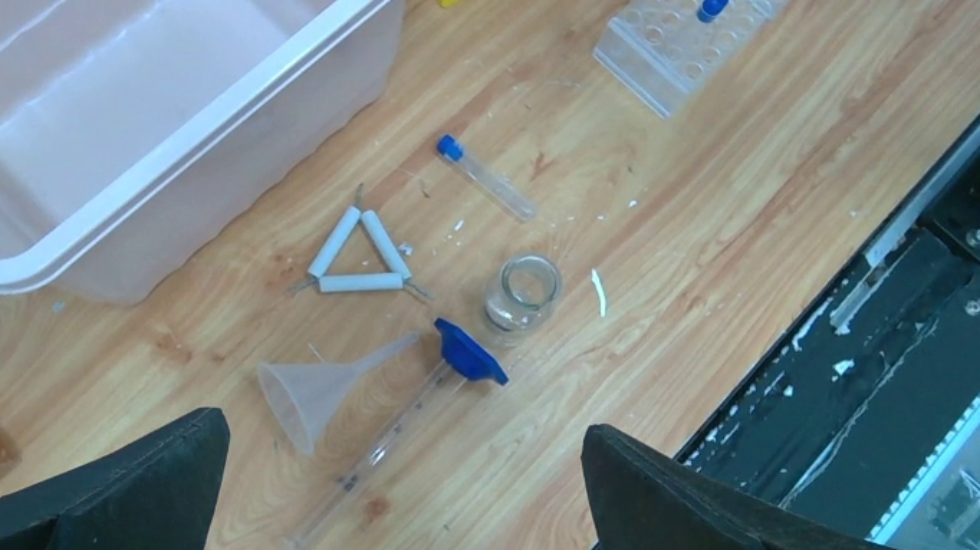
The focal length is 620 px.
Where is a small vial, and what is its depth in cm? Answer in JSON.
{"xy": [484, 175], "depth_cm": 43.6}
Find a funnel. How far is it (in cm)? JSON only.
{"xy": [306, 388], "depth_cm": 37.5}
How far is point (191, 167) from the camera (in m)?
0.30
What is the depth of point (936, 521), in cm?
40.4
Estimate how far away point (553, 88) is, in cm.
45.3
